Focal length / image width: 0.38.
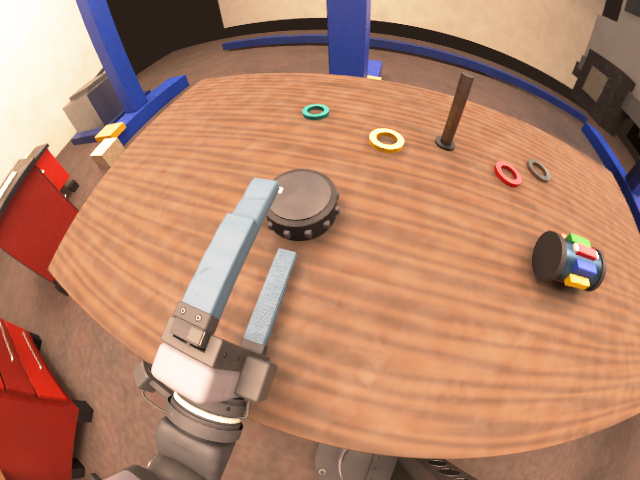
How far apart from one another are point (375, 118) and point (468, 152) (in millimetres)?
210

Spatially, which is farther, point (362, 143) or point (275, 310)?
point (362, 143)

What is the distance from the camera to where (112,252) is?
13.27 inches

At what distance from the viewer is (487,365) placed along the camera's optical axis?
0.226 metres

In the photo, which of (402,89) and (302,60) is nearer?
(402,89)

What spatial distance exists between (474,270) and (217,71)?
151.30 inches

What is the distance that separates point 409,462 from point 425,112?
0.984 metres

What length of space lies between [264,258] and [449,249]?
255 millimetres

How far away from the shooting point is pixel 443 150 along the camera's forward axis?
1.370 feet

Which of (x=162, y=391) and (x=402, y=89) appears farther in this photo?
(x=402, y=89)

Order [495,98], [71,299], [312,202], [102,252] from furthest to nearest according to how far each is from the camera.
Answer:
1. [495,98]
2. [71,299]
3. [102,252]
4. [312,202]

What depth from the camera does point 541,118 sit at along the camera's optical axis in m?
2.002

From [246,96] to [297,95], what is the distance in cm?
14.6

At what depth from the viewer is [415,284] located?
0.289m

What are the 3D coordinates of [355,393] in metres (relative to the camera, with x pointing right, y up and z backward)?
(0.039, -0.167, -0.229)

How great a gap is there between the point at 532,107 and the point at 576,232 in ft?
11.639

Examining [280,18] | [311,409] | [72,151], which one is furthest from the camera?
[280,18]

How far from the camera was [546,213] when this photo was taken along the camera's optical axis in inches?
13.15

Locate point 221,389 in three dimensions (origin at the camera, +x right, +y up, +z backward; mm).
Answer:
(-67, -102, -137)

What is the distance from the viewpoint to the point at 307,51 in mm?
2856

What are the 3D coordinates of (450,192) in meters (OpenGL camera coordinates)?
(0.216, 0.079, -0.363)

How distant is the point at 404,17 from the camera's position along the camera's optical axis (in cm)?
421.7

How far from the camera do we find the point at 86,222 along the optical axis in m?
0.383
